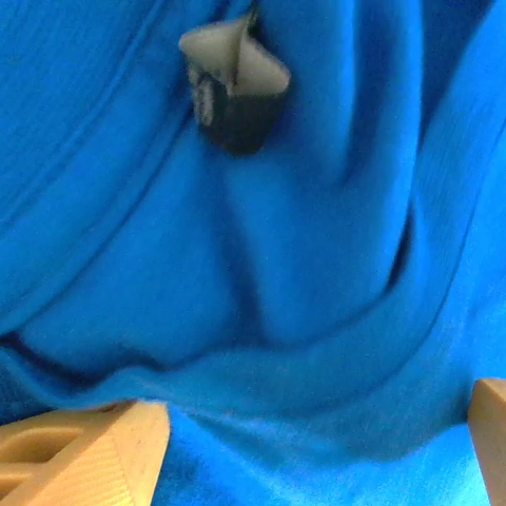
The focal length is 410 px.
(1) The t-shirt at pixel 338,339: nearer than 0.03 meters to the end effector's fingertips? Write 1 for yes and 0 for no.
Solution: 1
